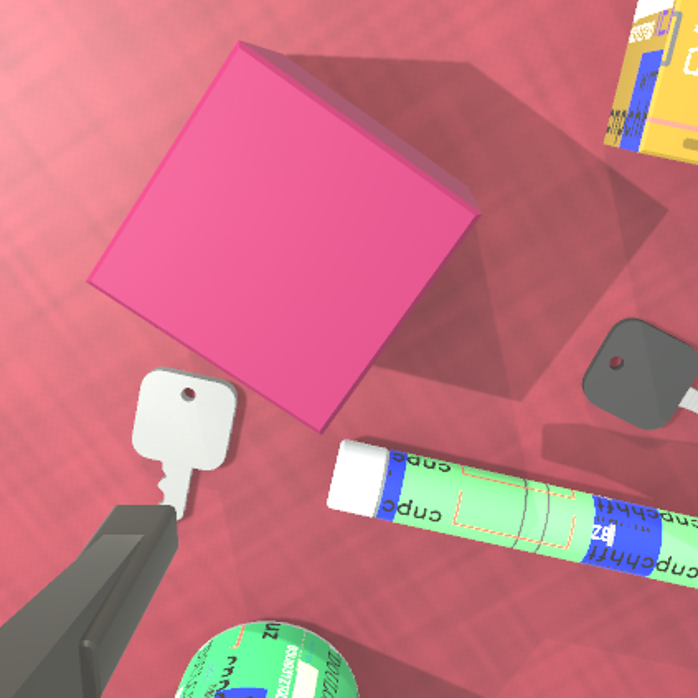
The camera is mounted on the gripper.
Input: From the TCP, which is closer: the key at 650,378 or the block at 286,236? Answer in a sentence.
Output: Between the key at 650,378 and the block at 286,236, the end effector is closest to the block.
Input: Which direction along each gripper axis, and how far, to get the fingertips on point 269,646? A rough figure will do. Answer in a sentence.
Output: Relative to the gripper's fingertips, point 269,646 is positioned 50 millimeters left, 78 millimeters down and 81 millimeters forward.
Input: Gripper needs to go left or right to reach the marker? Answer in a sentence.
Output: Relative to the gripper, the marker is on the right.
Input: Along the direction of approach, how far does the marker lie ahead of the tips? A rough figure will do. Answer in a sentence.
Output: The forward offset of the marker from the gripper's fingertips along the tool axis is 79 millimeters.
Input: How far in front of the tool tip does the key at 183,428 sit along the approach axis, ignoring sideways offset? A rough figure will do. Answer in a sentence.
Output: Only counting the approach direction, the key at 183,428 is forward of the fingertip plane by 94 millimeters.
